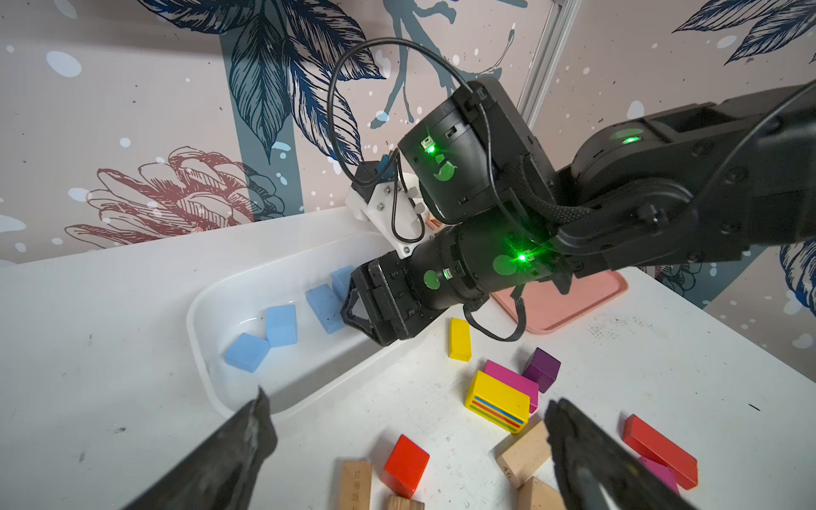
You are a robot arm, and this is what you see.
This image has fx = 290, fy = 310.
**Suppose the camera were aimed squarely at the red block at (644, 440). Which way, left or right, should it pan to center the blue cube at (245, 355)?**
Left.

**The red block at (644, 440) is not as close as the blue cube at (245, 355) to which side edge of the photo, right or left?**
Left.

